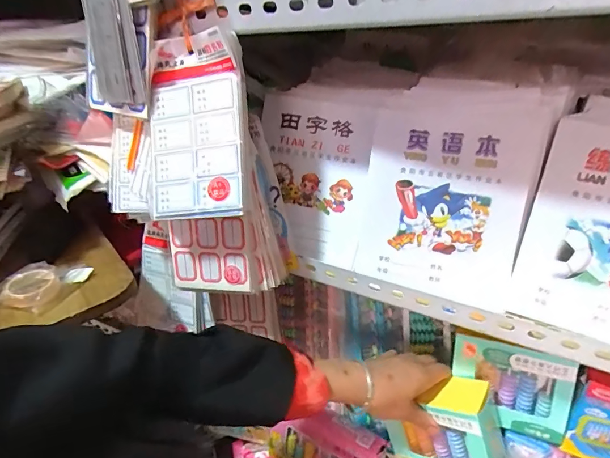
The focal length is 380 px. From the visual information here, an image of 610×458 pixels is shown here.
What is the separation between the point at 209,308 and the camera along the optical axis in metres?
0.475

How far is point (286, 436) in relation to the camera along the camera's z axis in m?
0.558

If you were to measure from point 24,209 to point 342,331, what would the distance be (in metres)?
0.481

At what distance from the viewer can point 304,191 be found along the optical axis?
0.465 m

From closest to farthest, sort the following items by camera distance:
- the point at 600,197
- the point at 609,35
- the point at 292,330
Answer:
the point at 600,197
the point at 609,35
the point at 292,330

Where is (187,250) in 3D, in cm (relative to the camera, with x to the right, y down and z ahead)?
(-12.5, 2.3, 41.0)

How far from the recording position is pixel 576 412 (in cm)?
41.1

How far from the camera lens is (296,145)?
465mm

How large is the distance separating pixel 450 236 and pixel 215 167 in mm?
246

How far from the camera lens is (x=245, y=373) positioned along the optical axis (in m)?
0.330

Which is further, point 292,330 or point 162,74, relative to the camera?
point 292,330

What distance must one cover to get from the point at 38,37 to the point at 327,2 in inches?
20.21

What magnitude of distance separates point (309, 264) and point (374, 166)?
0.130 meters

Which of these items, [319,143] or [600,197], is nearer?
[600,197]

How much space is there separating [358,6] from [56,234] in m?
0.463

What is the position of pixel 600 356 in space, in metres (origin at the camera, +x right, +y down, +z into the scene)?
(0.247, 0.106, 0.321)

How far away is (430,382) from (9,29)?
0.815 m

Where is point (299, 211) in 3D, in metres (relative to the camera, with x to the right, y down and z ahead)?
(-0.007, -0.021, 0.467)

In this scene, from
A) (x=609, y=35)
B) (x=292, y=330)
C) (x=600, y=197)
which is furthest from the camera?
(x=292, y=330)

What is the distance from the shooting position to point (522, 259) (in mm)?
378

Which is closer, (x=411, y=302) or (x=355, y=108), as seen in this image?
(x=411, y=302)

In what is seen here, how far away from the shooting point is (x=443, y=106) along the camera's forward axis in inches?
15.47

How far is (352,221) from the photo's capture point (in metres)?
0.439
